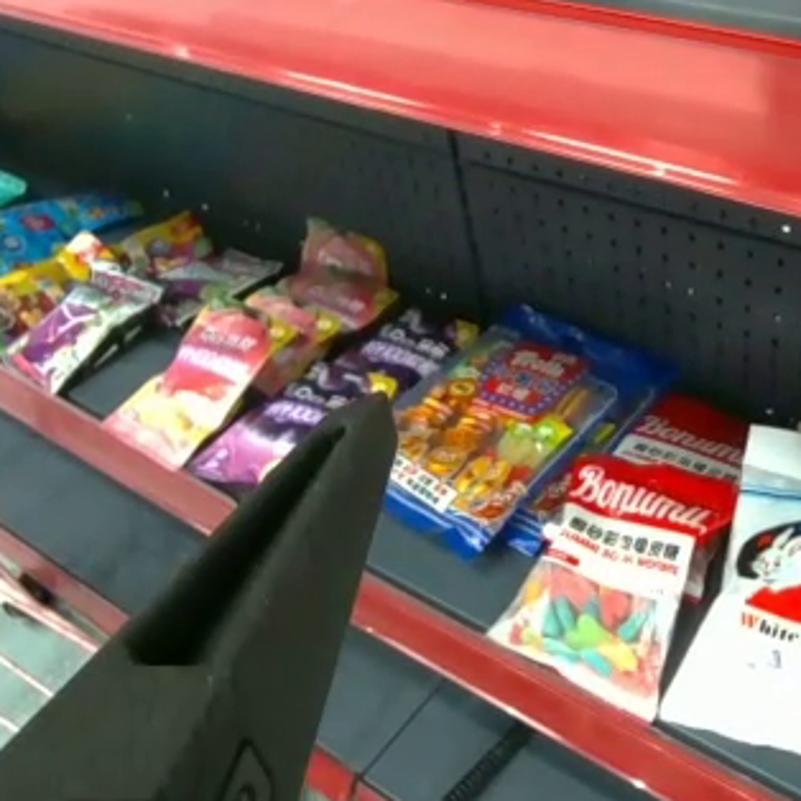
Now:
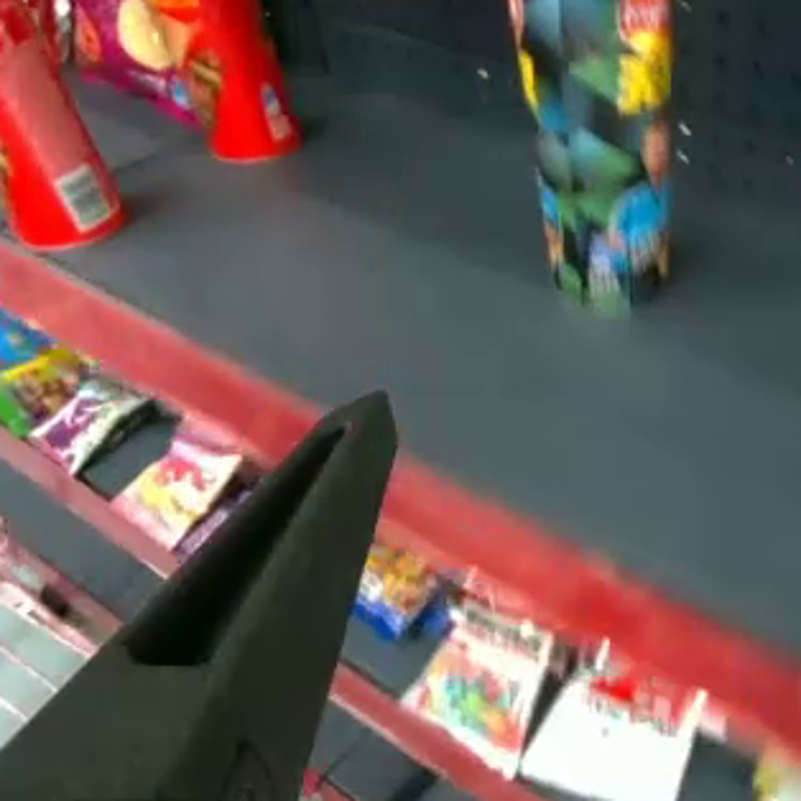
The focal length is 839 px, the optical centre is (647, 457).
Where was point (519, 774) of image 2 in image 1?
[657, 720]
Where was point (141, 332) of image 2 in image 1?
out of view
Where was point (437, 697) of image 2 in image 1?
[537, 629]
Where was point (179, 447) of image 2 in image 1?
[187, 354]
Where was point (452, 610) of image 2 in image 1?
[546, 525]
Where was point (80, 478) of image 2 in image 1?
[64, 397]
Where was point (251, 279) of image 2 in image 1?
out of view
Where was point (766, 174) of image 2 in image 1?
out of view
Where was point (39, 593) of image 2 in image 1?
[18, 577]
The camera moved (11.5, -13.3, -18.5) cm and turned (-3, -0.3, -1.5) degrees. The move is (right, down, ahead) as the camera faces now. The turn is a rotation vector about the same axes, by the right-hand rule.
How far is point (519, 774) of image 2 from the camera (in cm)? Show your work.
Match in image 1: (657, 720)
Lens distortion: small
Corrected for the turn = (657, 720) rotated by (3, 0.3, 1.5) degrees = (655, 673)
Parallax in x = 655 - 519 = 136 px
Pixels from centre = 655 - 647 = 8 px
Depth = (focal length * move right - pixels from centre * move ahead) / parallax = (839 * 11.5 - 8 * (-18.5)) / 136 = (9648.5 - (-148)) / 136 = 9796.5 / 136 = 72.0 cm
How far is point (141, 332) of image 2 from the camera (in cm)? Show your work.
Match in image 1: out of view, so can't triangulate
Depth by eye ≈ 46.4 cm
